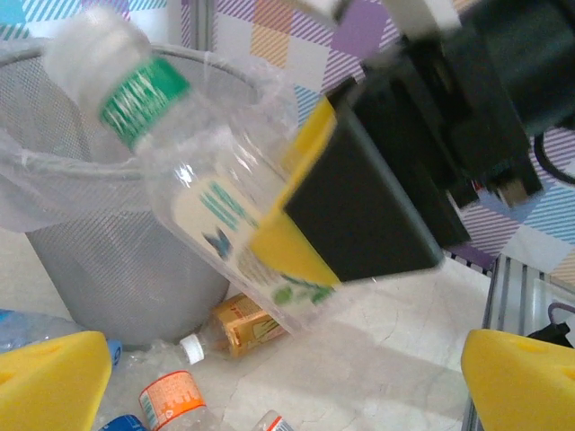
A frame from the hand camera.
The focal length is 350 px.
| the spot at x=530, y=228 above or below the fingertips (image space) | above |
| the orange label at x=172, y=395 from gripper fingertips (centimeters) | 29.9 |
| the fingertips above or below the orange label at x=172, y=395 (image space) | above |
